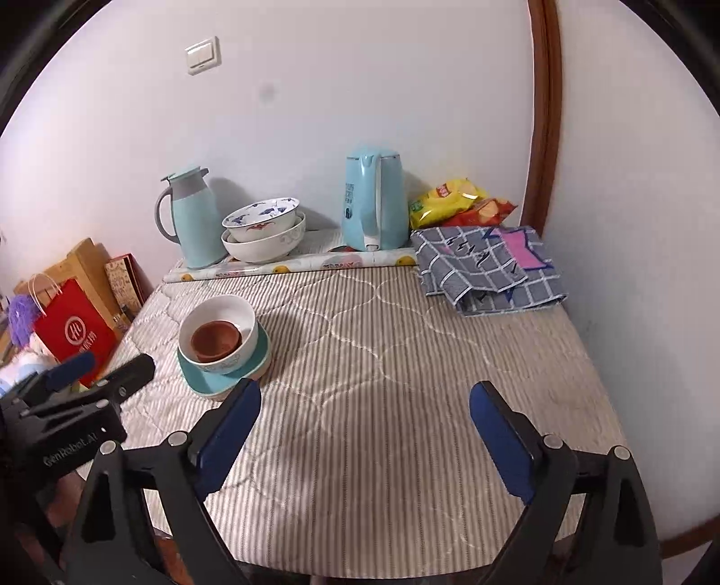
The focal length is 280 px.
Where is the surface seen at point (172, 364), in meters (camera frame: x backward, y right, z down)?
(-0.386, -0.335, 0.100)

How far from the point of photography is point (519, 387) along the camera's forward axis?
0.33 m

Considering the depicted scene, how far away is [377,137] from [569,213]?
1.607 feet

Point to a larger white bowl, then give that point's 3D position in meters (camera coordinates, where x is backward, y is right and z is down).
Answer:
(266,248), at (-0.515, -0.198, -0.116)

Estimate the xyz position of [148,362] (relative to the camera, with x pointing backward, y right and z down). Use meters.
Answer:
(-0.131, -0.136, 0.034)

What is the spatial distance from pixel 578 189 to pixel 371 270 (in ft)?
1.69

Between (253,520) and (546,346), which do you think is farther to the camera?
(546,346)

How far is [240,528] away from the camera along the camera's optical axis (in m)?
0.21

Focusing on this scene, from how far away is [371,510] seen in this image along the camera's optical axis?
0.23 metres

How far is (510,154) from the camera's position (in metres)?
0.56

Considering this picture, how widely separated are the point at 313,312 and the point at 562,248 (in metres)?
0.61

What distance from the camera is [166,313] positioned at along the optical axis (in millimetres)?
487

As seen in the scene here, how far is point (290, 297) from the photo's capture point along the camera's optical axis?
49.5cm

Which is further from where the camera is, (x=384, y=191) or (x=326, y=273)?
(x=326, y=273)

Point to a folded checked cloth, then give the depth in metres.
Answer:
(490, 270), 0.459 metres

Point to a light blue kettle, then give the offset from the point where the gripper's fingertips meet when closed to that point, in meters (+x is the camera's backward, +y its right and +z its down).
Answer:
(376, 197), offset (-0.320, 0.017, -0.223)

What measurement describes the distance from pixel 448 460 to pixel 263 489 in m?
0.21

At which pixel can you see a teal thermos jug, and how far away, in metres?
(191, 218), 0.518 metres

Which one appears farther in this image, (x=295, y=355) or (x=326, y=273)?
(x=326, y=273)

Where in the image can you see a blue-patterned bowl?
(262, 218)

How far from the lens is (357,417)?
31.8cm

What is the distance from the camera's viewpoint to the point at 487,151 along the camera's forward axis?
0.56m
